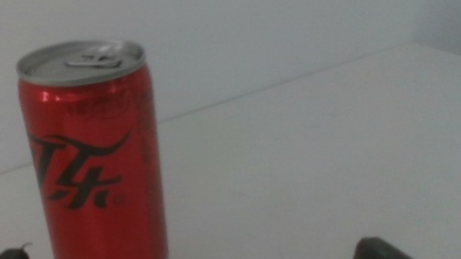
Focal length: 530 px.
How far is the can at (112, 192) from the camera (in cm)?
23.6
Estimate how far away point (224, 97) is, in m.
0.52
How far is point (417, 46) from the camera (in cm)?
62.7
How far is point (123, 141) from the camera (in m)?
0.21
